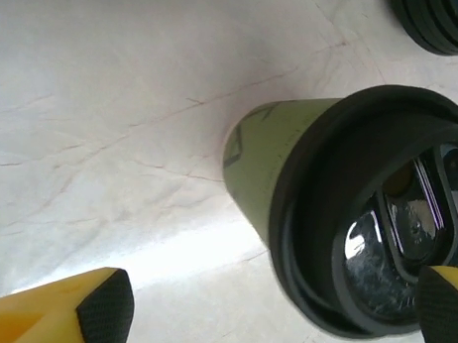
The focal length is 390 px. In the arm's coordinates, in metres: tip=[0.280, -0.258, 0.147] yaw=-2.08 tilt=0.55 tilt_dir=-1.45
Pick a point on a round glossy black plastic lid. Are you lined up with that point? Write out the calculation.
Round glossy black plastic lid: at (396, 218)
Where the gripper would land: (165, 176)
Gap right in the image ≈ 0.044 m
Gap up in the image ≈ 0.009 m, after correcting for the viewing angle (in raw pixels, the point is below the landing spot)
Image right, in the arm's axes = (cos(yaw), sin(yaw)) = (cos(-2.08), sin(-2.08)) = (-0.487, -0.873)
Image up, in the arm's axes = (-sin(yaw), cos(yaw)) = (0.873, -0.487)
Move = gap right * image right + gap up * image up = 0.044 * (-0.487, -0.873) + 0.009 * (0.873, -0.487) = (-0.014, -0.043) m
Goal = tip + move = (0.280, -0.258) + (-0.014, -0.043) = (0.266, -0.301) m
Distance to move = sqrt((-0.014)^2 + (-0.043)^2) = 0.045 m
Lined up (within 0.02 m)? 0.045 >= 0.02, so no
